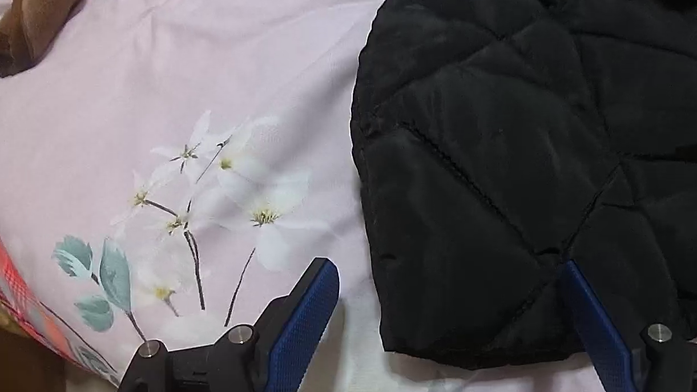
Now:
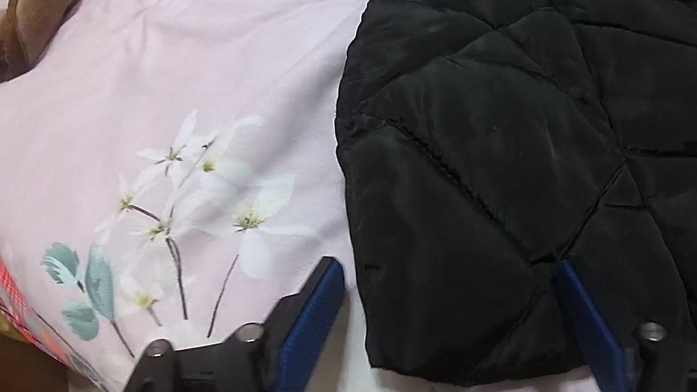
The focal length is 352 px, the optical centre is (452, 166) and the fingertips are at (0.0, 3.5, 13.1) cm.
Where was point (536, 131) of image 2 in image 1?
[538, 135]
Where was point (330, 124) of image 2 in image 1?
[344, 126]
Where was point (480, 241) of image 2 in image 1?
[487, 235]
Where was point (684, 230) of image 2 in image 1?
[674, 229]
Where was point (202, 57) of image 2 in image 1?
[214, 58]
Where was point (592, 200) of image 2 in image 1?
[590, 199]
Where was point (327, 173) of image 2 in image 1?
[340, 172]
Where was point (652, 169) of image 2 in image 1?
[644, 172]
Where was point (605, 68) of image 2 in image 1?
[602, 77]
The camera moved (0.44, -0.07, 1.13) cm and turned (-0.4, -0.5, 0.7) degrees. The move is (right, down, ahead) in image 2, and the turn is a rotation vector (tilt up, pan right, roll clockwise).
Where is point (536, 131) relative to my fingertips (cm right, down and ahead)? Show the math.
Same point in image 1: (538, 135)
Lens distortion: small
Without the rotation = (538, 135) rotated by (0.4, 0.5, -0.7) degrees = (541, 131)
Parallax in x = 541 − 536 = 5 px, too small to triangulate
Depth by eye ≈ 14.1 cm
Right of the camera = (x − centre x) × depth / focal length = (536 − 452) × 14.1 / 352 = 3.4 cm
Down from the camera = (y − centre y) × depth / focal length = (131 − 166) × 14.1 / 352 = -1.4 cm
From the fingertips = (right, down, depth) − fingertips = (3.4, -1.4, 14.1) − (0.0, 3.5, 13.1) = (3.4, -4.9, 1.0) cm
Between the fingers? no
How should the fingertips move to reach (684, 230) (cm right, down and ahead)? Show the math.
Same point in image 1: (674, 229)
Lens distortion: too large to triangulate
Depth by eye ≈ 14.2 cm
Right of the camera ≈ 11.2 cm
Down from the camera ≈ 3.1 cm
From the fingertips = (right, down, depth) − fingertips = (11.2, 3.1, 14.2) − (0.0, 3.5, 13.1) = (11.2, -0.4, 1.1) cm
Between the fingers? no
